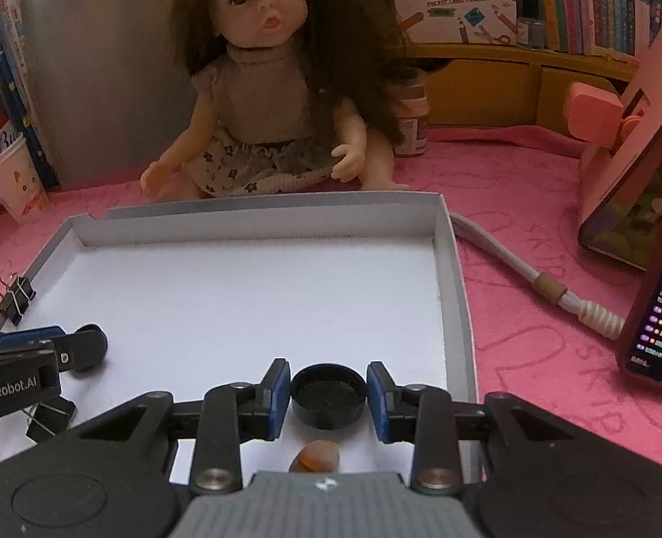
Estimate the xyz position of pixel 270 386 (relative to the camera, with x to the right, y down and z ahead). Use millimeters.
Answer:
(-18, 35, 109)

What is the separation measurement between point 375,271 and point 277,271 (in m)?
0.062

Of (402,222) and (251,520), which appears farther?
(402,222)

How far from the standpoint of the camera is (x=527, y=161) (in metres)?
0.305

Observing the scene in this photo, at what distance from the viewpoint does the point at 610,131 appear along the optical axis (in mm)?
191

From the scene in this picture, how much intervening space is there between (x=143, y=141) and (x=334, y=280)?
29.4 cm

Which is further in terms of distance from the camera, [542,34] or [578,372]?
[542,34]

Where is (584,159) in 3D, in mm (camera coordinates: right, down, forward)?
(206, -90, 253)

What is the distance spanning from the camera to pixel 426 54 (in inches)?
11.89

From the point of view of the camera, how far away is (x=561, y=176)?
0.284 metres

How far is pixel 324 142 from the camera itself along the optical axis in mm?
278

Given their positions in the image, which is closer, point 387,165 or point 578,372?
point 578,372

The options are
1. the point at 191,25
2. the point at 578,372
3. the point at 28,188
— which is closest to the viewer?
the point at 578,372

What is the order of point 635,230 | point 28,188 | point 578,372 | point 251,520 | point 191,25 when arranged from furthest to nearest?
1. point 28,188
2. point 191,25
3. point 635,230
4. point 578,372
5. point 251,520

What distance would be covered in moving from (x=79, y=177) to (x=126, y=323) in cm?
28.5

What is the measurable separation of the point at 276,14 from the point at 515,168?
0.751ft

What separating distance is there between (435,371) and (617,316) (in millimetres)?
111

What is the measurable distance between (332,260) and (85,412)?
0.180 m

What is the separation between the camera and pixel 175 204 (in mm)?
257

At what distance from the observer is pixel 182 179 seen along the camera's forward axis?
29.5 cm

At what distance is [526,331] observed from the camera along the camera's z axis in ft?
0.621

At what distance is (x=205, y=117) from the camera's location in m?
0.296

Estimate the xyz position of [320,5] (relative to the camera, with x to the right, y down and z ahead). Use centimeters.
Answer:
(-0.7, -18.8, 22.6)
